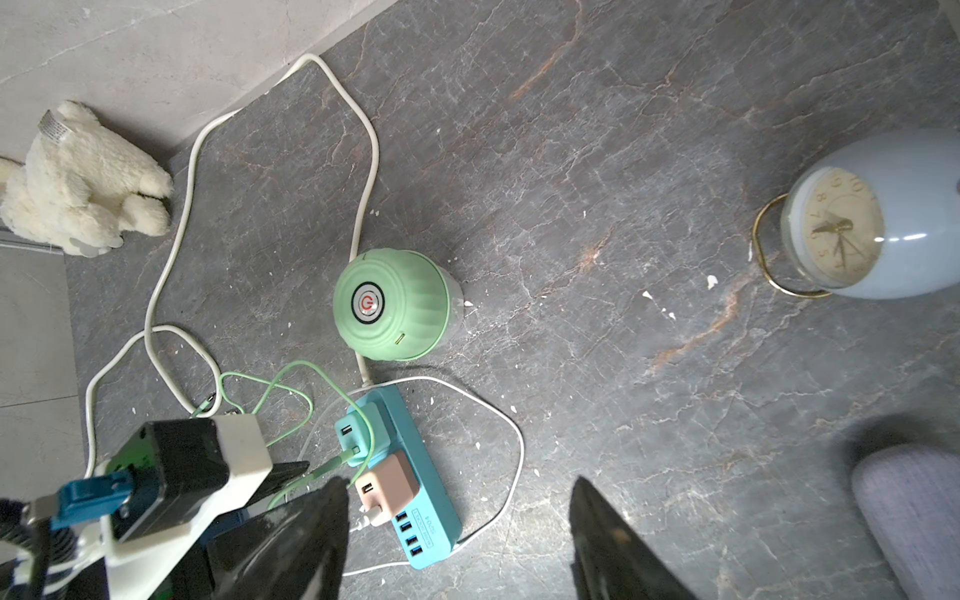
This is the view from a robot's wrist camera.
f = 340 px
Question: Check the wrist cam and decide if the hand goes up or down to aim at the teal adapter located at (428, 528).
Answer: down

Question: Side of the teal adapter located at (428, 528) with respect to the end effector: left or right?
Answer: left

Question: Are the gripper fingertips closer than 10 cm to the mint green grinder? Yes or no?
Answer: no

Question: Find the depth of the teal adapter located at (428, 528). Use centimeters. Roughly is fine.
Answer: 31 cm

